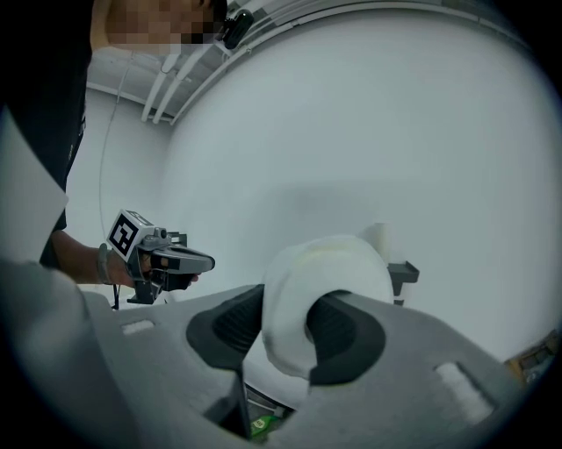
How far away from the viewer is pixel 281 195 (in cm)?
43.1

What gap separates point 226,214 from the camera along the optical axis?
576mm

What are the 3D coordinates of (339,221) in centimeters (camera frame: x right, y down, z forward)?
(15.0, -0.6, 33.9)

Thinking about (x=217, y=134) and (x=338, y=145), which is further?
(x=217, y=134)

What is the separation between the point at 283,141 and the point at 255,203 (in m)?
0.25

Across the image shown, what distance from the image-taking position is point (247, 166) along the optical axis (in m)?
0.52

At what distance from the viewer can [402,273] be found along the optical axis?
204mm

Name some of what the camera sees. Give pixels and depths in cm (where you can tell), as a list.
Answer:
- holder (405, 272)
- roll (291, 302): 8.5 cm

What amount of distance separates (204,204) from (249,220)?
38.1 centimetres

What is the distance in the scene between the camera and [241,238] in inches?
20.49

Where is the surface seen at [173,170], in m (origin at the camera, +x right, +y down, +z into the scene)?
(-1.122, -0.544, 1.072)

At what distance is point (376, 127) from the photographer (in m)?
0.28

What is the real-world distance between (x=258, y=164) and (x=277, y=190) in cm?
14.7

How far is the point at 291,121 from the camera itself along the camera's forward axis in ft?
1.35

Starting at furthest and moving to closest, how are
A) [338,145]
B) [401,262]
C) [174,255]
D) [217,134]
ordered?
[217,134]
[338,145]
[401,262]
[174,255]

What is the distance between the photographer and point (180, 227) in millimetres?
873

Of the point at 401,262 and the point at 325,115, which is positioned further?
the point at 325,115

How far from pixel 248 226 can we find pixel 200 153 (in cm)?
71.0
